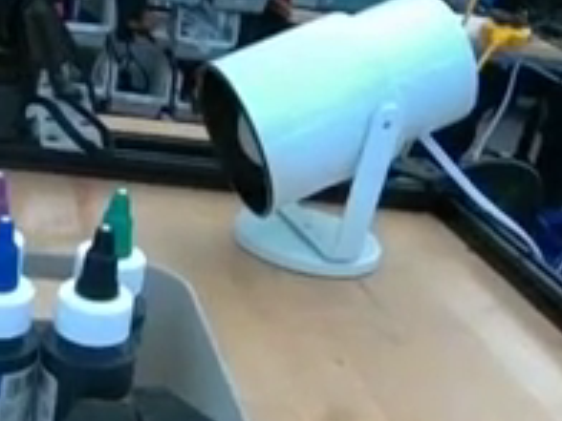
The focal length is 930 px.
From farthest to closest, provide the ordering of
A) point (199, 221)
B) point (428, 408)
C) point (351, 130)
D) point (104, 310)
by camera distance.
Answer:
point (199, 221) > point (351, 130) > point (428, 408) > point (104, 310)

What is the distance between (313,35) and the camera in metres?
0.615

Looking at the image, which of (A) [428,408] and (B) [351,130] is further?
(B) [351,130]

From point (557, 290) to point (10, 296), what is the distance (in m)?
0.450

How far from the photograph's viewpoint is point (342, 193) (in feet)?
2.448

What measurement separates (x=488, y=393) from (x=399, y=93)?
18.7 centimetres

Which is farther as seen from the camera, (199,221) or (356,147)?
(199,221)

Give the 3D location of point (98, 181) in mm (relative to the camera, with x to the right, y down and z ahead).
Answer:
(-142, -23, 722)

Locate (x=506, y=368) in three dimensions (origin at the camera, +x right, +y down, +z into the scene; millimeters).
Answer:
(124, 91, 578)

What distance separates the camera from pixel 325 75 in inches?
23.50

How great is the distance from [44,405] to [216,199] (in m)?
0.418

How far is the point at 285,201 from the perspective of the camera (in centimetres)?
61.2

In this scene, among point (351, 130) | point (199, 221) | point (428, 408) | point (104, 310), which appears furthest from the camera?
point (199, 221)

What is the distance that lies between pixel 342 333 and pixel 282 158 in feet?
0.366

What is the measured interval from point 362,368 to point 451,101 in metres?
0.190

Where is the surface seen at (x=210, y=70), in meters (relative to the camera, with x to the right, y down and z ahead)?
(-0.048, -0.093, 0.631)

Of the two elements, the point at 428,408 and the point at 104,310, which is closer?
the point at 104,310

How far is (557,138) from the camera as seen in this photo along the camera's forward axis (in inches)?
114.55

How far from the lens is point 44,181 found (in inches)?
27.41

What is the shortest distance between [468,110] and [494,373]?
0.568 feet

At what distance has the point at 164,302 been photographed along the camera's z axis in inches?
15.24

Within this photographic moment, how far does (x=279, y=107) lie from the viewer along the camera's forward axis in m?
0.587

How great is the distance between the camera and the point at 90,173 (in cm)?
72.9
